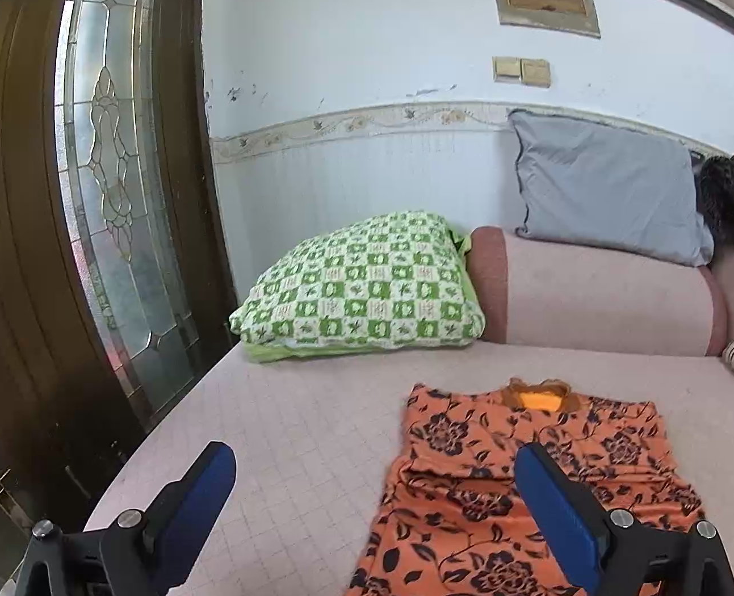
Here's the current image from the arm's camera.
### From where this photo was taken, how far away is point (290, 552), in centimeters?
Roughly 31.8 cm.

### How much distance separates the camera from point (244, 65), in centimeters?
Roughly 101.0 cm.

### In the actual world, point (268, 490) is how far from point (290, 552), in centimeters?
Roughly 10.8 cm.

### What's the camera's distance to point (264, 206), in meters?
Roughly 1.200 m.

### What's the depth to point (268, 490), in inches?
Roughly 16.2 in.

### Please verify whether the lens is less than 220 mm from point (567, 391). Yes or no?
No.

